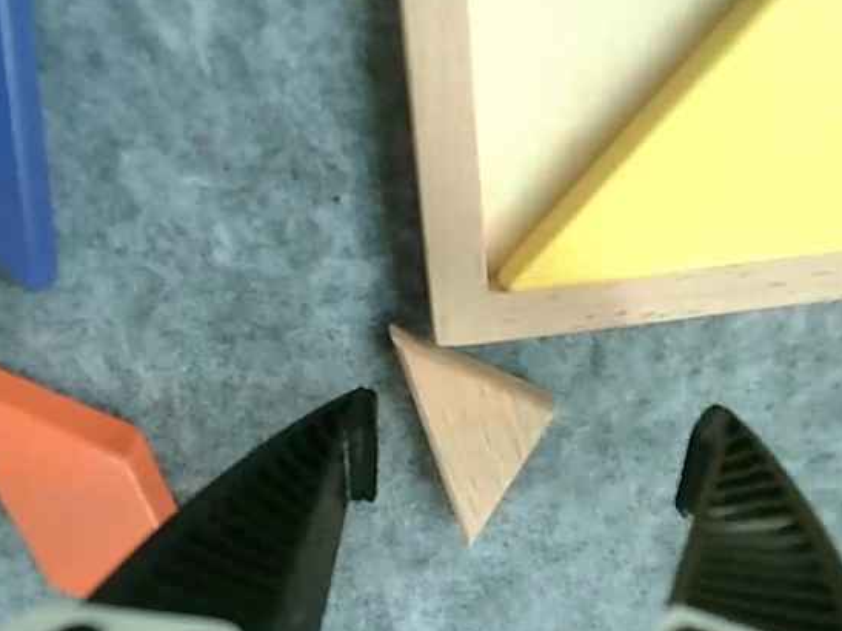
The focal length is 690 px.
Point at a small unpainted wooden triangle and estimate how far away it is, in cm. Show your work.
Position in the image: (474, 425)
Edges: (427, 436), (547, 392)
Apparent span = √((547 - 427)² + (436 - 392)²) = 128 px
Actual span ≈ 2.4 cm
Depth = focal length × actual span / apparent span = 690 × 2.4 / 128 = 12.9 cm
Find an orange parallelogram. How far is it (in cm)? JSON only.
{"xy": [51, 448], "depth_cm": 11.7}
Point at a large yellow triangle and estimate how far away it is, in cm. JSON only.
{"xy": [715, 140], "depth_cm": 11.1}
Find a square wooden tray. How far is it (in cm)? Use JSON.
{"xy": [428, 110], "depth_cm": 10.5}
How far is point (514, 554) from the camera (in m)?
0.149
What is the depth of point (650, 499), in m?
0.148
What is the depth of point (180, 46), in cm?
10.6
